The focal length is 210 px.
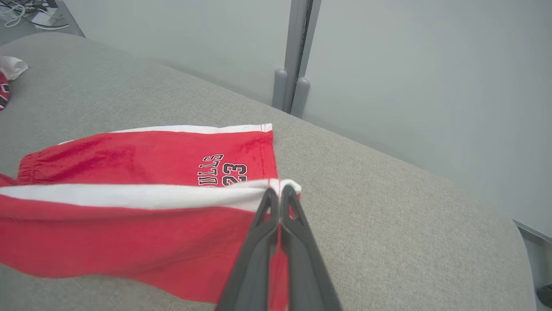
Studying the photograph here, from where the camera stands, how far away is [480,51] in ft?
1.293

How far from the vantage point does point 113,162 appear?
256mm

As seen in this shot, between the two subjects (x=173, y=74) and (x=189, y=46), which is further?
(x=189, y=46)

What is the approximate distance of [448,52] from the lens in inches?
16.55

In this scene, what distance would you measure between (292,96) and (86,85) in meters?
0.520

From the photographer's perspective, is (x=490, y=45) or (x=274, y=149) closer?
(x=274, y=149)

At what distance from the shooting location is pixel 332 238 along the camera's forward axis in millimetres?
253

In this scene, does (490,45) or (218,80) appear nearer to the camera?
(490,45)

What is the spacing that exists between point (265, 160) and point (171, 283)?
179 mm

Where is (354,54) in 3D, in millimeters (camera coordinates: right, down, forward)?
(190, -281, 506)

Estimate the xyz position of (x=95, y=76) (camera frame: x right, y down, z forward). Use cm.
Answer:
(-31.9, -16.9, 36.8)

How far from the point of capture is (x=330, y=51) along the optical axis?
0.526 meters

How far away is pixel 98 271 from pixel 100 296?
2.3 centimetres

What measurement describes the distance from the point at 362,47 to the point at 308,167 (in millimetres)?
368

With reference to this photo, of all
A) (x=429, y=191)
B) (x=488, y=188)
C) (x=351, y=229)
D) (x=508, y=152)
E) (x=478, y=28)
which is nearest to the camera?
(x=351, y=229)

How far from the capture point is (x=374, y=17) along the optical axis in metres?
0.433

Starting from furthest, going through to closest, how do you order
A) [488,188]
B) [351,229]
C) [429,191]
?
[488,188] > [429,191] > [351,229]

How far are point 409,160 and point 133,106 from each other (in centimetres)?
73.3

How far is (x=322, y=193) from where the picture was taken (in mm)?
285

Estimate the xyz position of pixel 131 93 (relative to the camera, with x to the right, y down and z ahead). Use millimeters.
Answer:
(-240, -129, 349)

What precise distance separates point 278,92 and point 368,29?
0.300 meters

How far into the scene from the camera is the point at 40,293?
7.67 inches

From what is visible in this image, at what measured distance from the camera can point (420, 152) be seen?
0.627 meters
